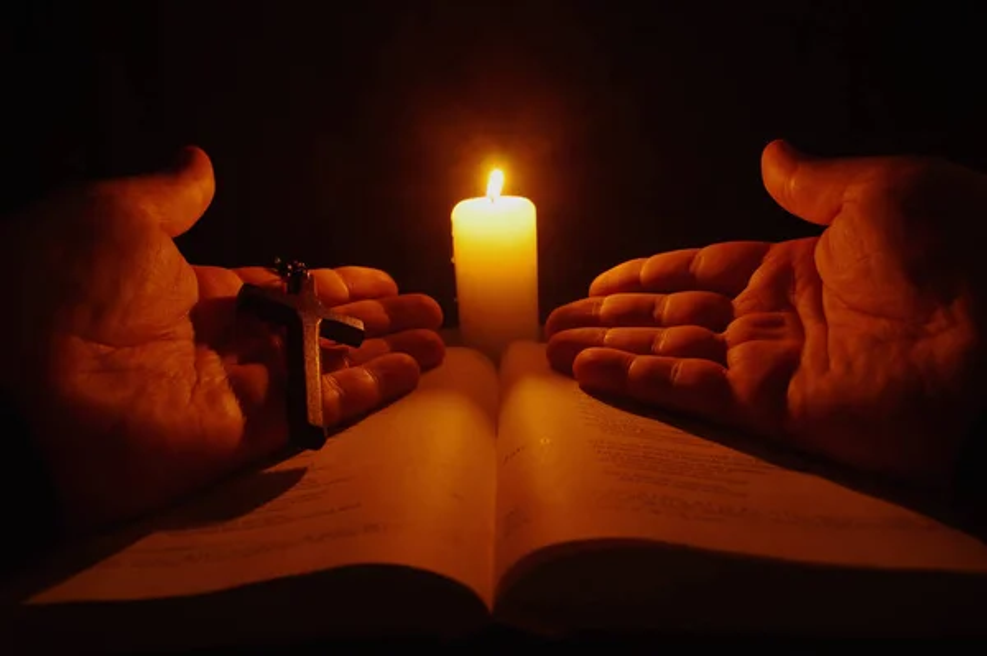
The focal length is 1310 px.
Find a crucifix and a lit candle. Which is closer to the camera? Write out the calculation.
Crucifix: pixel (301, 344), depth ≈ 54.4 cm
Lit candle: pixel (495, 268), depth ≈ 67.1 cm
Compare the depths: 54.4 < 67.1
Answer: crucifix
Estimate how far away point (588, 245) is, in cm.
73.9
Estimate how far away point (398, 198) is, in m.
0.733
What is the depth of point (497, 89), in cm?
71.3
